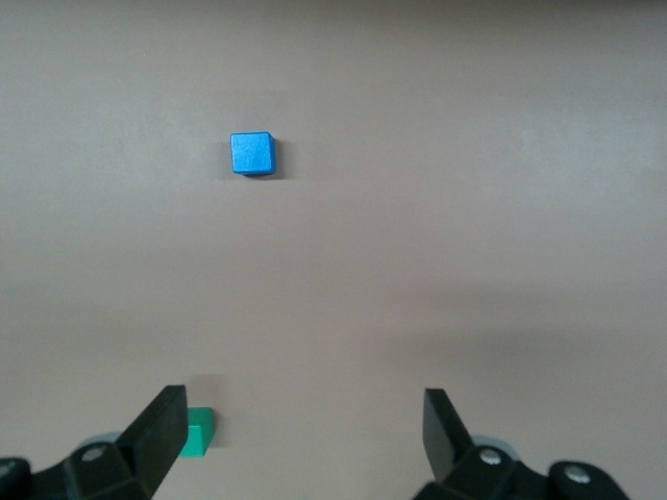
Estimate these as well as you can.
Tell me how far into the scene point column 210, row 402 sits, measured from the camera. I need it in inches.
It's about 23.7 in away.
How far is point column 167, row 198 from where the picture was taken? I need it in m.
Close to 0.563 m.
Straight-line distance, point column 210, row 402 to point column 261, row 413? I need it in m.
0.078 m
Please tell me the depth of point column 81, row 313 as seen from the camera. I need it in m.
0.583 m or so.
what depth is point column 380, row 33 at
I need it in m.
Close to 0.538 m.
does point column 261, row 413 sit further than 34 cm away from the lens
Yes.
